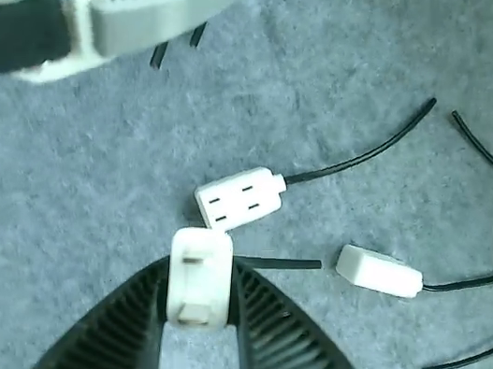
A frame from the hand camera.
**Question:** What's the biggest dimension of the two-outlet socket?
[a] 3 centimetres [b] 2 centimetres [c] 6 centimetres
**Answer:** [c]

**Question:** For a 1 centimetre opening, is the two-outlet socket narrow enough?
[a] Yes [b] No
**Answer:** [b]

**Question:** Which lies at a shorter distance from the camera: the two-outlet socket or the white plug?
[a] the white plug [b] the two-outlet socket
**Answer:** [a]

**Question:** What is the Euclidean distance between the white plug seen at column 196, row 279 and the two-outlet socket seen at column 240, row 200?
[a] 14 centimetres [b] 7 centimetres [c] 30 centimetres
**Answer:** [a]

